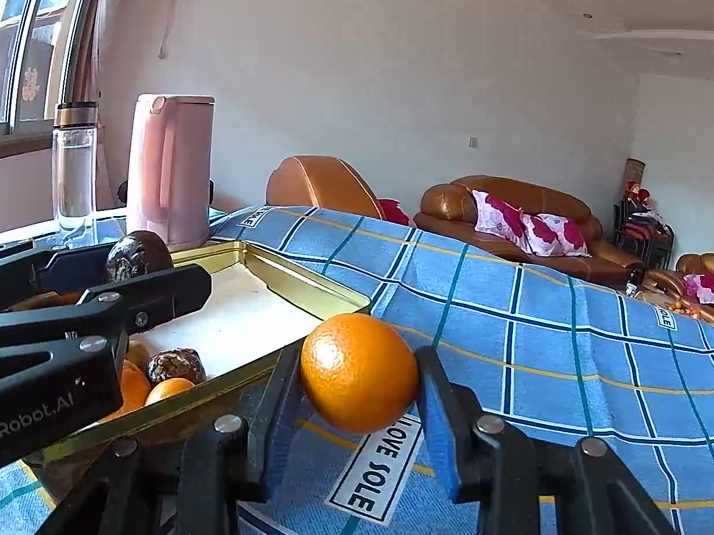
### Is the width of the orange at <359, 373> above 2 in? Return a boolean.
false

### How distant is the orange at <359, 373> from the dark brown fruit at <139, 252>, in inches? A rough figure will do.
4

